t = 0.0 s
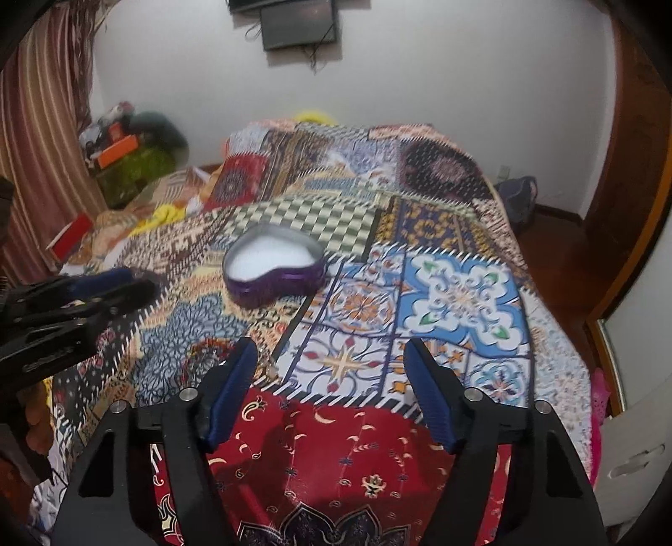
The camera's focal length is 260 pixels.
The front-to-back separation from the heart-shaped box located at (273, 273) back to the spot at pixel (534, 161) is 0.93 m.
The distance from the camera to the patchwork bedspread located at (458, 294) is 0.24 m.
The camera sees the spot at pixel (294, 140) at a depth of 0.67 m.
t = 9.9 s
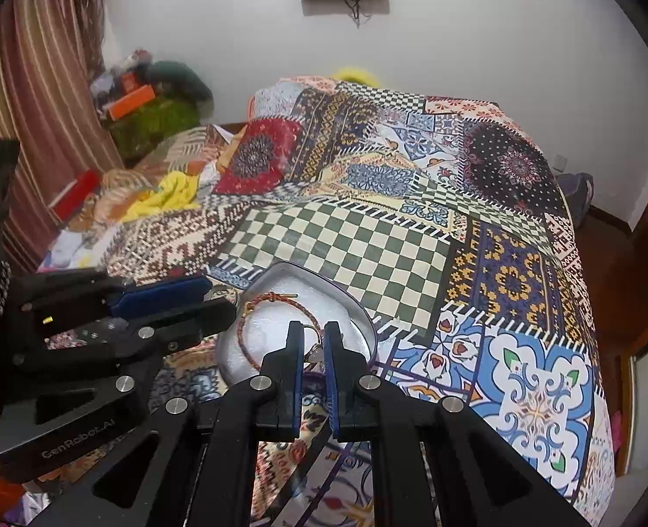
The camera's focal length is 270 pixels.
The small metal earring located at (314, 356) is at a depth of 0.15 m.
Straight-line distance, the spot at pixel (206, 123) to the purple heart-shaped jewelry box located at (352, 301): 1.88 m.
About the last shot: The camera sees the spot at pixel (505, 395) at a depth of 0.15 m.
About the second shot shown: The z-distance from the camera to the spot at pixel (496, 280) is 0.22 m.
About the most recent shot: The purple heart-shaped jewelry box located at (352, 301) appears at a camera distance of 0.18 m.
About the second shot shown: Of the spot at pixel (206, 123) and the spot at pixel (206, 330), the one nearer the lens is the spot at pixel (206, 330).
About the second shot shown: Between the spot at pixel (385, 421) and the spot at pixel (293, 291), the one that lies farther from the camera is the spot at pixel (293, 291).
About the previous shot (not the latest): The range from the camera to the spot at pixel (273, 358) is 0.19 m.
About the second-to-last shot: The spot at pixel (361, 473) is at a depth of 0.11 m.
